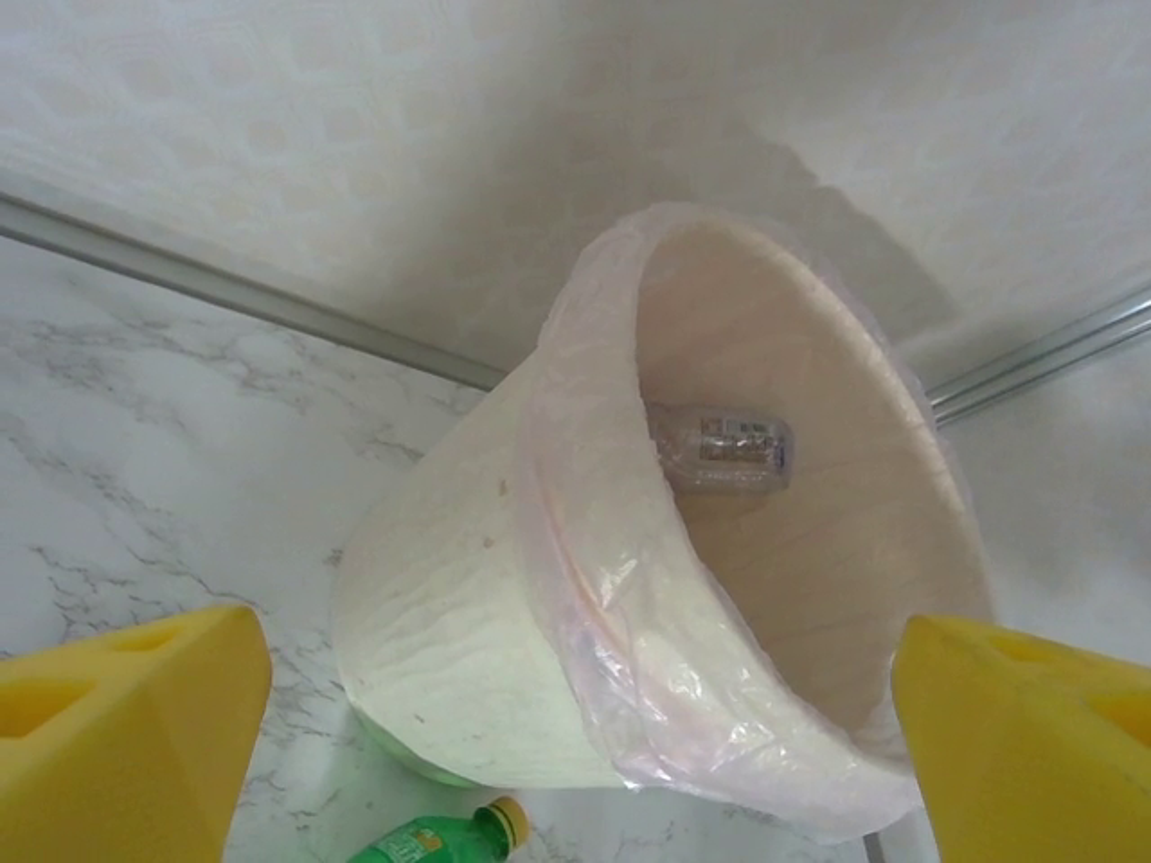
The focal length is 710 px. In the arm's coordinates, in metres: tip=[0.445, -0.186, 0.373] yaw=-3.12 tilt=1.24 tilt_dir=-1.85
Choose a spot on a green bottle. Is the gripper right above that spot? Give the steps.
Green bottle: pixel (497, 827)
Where the gripper would land: (74, 830)
Error right in the picture: about 0.206 m
Error up in the picture: about 0.014 m
Picture right, in the arm's axes = (cos(yaw), sin(yaw)) = (cos(-3.12), sin(-3.12)) = (-1.000, -0.022)
Picture up, in the arm's axes = (-sin(yaw), cos(yaw)) = (0.022, -1.000)
Move = error right * picture right + error up * picture up = 0.206 * (-1.000, -0.022) + 0.014 * (0.022, -1.000) = (-0.206, -0.019) m
Target = tip + move = (0.445, -0.186) + (-0.206, -0.019) = (0.239, -0.205) m
Distance to move = sqrt((-0.206)^2 + (-0.019)^2) = 0.207 m
Lined up (within 0.02 m)? 0.207 >= 0.02, so no
